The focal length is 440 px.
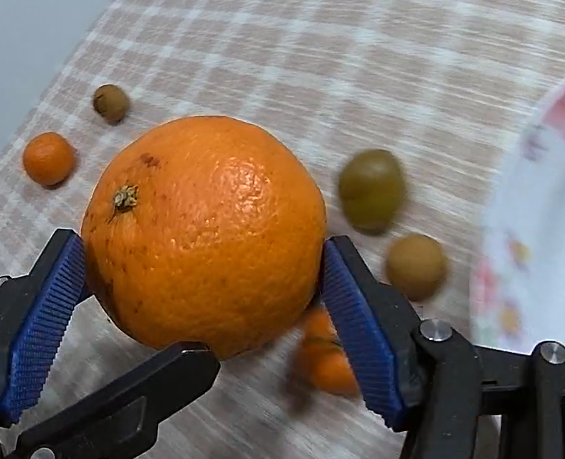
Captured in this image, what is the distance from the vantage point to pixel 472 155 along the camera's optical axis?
19.3 cm

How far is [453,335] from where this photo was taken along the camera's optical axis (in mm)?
83

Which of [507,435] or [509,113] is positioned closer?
[507,435]

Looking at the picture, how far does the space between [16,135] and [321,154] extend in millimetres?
284

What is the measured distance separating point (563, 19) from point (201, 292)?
0.23 meters

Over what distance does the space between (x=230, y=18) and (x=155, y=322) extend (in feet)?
0.82

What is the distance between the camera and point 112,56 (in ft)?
1.06

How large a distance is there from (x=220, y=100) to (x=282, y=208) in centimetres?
17.6

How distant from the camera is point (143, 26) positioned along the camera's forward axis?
0.32 metres

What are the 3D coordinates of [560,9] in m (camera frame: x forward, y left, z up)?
(0.193, -0.167, 0.109)

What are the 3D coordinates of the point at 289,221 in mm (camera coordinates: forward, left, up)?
(107, -2, 2)

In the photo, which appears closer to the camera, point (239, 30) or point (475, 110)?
point (475, 110)

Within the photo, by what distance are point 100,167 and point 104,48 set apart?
124 millimetres

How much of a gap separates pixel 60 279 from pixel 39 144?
0.22 m

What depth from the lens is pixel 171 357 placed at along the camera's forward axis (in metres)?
0.10

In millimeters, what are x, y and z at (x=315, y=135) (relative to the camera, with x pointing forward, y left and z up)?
(227, -18, 48)

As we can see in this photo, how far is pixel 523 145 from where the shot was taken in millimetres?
151

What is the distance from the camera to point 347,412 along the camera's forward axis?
174 mm

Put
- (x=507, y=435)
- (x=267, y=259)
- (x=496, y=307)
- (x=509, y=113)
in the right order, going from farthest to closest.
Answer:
(x=509, y=113) > (x=496, y=307) > (x=267, y=259) > (x=507, y=435)

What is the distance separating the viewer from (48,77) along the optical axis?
0.35m

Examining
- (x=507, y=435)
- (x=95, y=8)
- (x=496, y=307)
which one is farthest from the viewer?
(x=95, y=8)

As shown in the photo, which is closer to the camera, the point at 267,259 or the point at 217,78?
the point at 267,259

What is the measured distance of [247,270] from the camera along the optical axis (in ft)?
0.33
